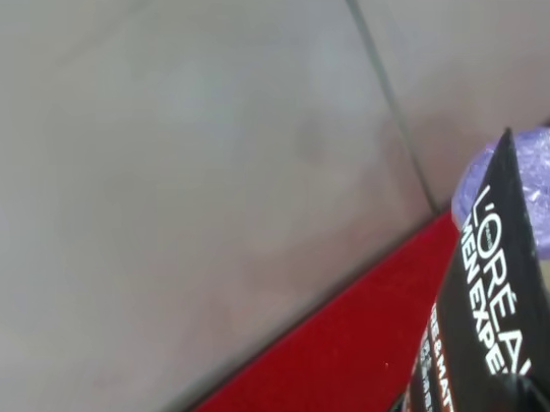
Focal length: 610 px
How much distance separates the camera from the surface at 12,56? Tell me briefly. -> Maybe 21.6 cm.
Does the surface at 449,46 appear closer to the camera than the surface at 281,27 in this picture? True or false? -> false
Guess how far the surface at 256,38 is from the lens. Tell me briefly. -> Maybe 25.3 cm.
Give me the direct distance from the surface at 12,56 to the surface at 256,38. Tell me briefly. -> It comes to 9.1 cm.
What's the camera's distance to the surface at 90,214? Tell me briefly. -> Close to 26.5 cm.
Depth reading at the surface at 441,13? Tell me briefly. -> Somewhere near 29.3 cm.
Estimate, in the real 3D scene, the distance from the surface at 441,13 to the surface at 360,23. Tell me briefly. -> Close to 4.7 cm.
